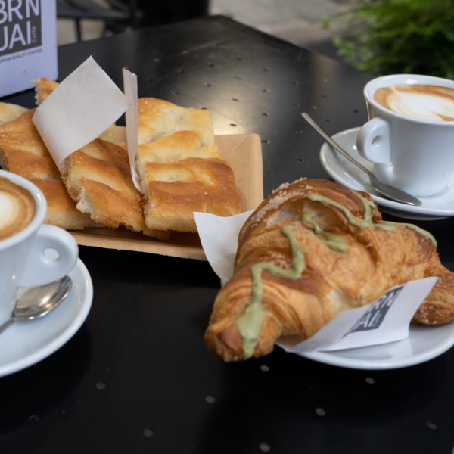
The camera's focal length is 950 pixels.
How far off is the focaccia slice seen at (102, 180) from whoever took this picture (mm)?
Maybe 643 mm.

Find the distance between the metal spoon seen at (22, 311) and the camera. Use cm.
It's 52.5 cm away.

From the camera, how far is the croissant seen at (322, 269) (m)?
Its depth is about 0.509 m.

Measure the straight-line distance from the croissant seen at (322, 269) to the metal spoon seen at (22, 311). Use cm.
Roughly 16.5 cm.

